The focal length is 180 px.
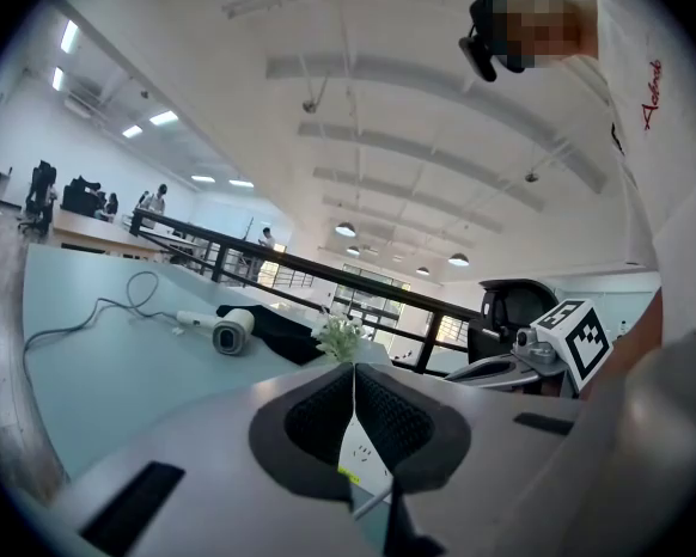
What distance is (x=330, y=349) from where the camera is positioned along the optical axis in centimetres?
49.3

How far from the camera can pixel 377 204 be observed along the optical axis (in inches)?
203.40

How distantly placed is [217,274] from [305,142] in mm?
3917

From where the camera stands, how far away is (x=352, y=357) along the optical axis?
1.720ft

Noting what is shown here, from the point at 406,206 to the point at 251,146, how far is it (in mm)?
4050

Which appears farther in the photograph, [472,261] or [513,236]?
[472,261]

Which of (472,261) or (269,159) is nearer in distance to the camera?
(269,159)

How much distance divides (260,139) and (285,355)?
3488 mm

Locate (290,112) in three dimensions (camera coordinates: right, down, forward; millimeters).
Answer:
(-1123, -3154, 2609)

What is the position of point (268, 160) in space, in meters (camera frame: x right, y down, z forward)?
(-1.506, -2.210, 2.870)

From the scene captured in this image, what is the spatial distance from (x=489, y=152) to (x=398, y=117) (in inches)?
66.78

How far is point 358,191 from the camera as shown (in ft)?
15.718

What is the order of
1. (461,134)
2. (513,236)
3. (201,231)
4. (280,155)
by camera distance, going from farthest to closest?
(513,236) > (280,155) > (461,134) > (201,231)

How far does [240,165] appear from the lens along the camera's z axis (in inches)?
91.11

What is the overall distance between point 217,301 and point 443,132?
369.3 cm

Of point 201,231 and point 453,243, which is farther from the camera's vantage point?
point 453,243

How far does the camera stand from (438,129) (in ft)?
7.462

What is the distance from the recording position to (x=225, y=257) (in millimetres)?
1098

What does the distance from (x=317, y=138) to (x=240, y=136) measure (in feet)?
5.723

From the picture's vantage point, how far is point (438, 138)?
2.458 metres

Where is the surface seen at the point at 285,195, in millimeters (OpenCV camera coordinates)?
(-1518, -1998, 3982)

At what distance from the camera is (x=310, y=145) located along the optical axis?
11.630 feet

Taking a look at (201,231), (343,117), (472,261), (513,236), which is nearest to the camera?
(201,231)
